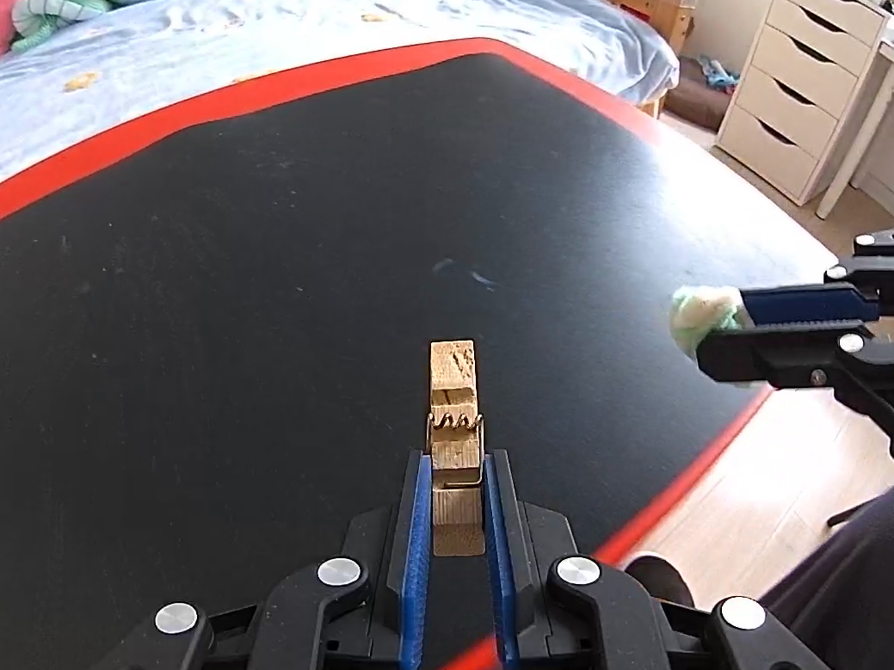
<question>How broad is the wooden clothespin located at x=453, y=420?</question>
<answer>About 13mm.</answer>
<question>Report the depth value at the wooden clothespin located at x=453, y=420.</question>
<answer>The wooden clothespin located at x=453, y=420 sits about 130mm away.</answer>
